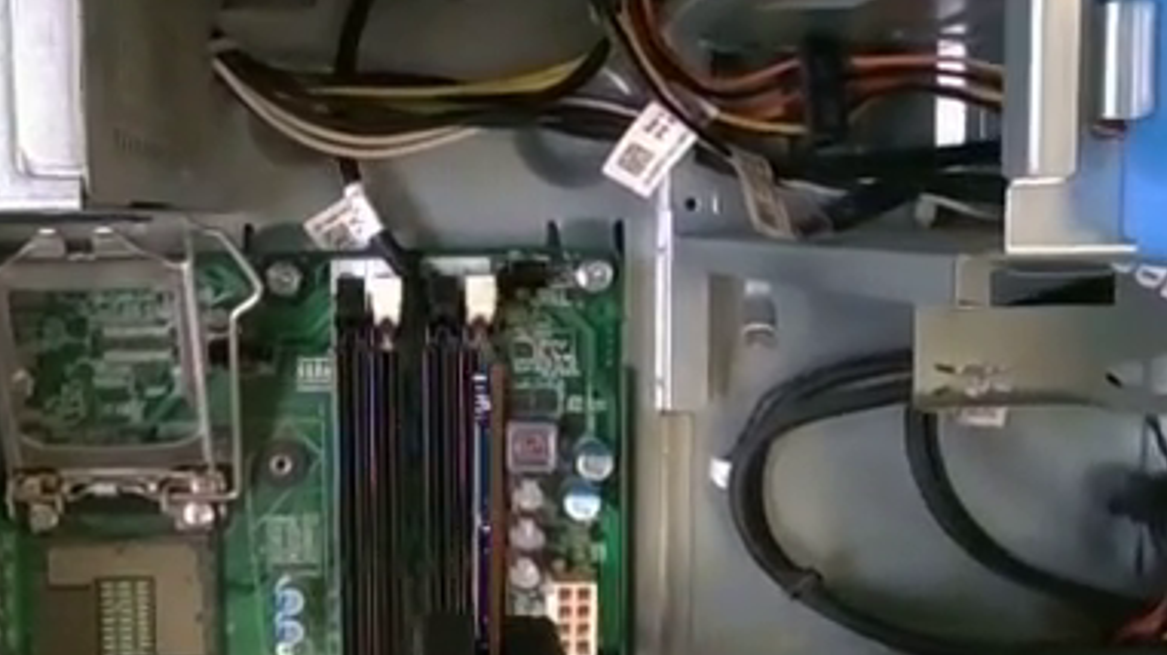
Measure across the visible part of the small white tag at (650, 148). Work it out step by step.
True span ≈ 1.8 cm
Edges: (622, 184), (675, 117)
Apparent span = √((675 − 622)² + (184 − 117)²) = 85 px
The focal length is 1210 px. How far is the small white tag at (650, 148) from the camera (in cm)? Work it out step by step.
Depth = focal length × true span ÷ apparent span = 1210 × 1.8 ÷ 85 = 25.6 cm
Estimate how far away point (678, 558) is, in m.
0.304
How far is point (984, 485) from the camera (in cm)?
30.6
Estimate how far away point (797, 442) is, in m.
0.305
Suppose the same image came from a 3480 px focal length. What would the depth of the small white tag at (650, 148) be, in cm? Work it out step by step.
Depth = focal length × true span ÷ apparent span = 3480 × 1.8 ÷ 85 = 73.7 cm
